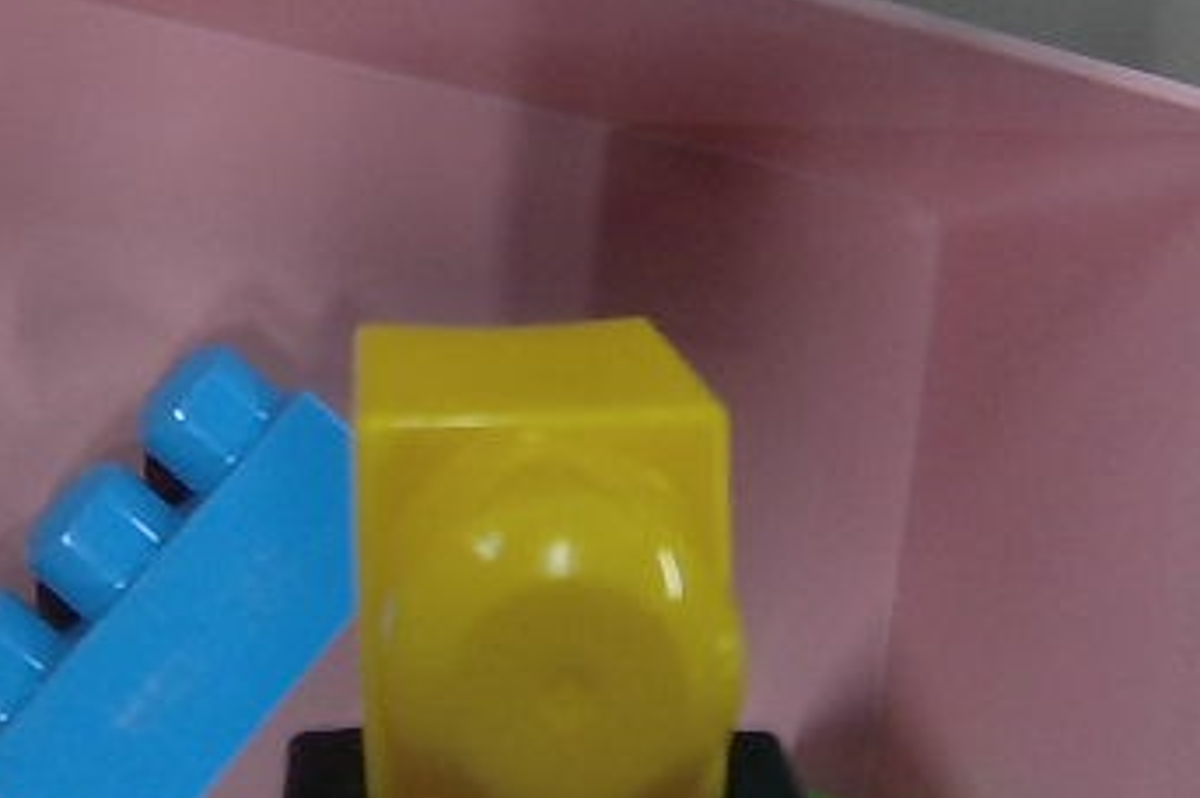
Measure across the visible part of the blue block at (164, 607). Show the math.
Real size ≈ 5.8 cm
Edge pixels: (50, 509), (275, 703)
Apparent size = √((275 - 50)² + (703 - 509)²) = 297 px
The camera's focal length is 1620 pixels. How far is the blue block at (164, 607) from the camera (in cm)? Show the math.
Depth = focal length × real size / apparent size = 1620 × 5.8 / 297 = 31.6 cm
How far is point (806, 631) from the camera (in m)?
0.393
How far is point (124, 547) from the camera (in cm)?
31.6
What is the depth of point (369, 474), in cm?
13.4
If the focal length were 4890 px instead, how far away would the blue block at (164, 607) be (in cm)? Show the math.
Depth = focal length × real size / apparent size = 4890 × 5.8 / 297 = 95.5 cm
